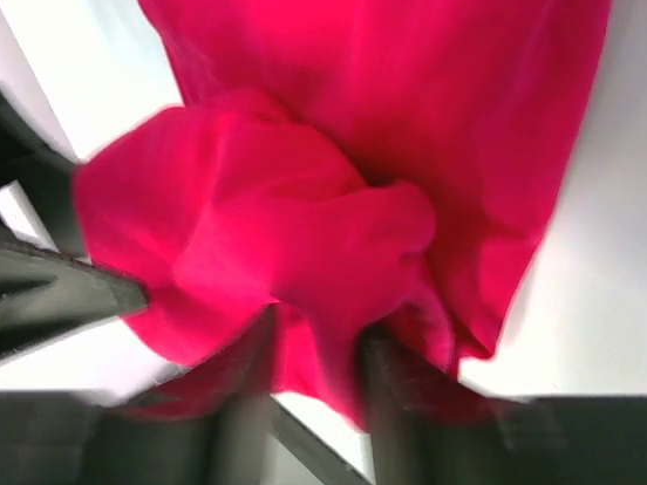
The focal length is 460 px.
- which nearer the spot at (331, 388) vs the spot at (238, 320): The spot at (331, 388)
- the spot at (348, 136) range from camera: 169 mm
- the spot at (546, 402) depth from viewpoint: 35 mm
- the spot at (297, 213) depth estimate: 136 mm
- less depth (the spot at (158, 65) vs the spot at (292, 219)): The spot at (292, 219)
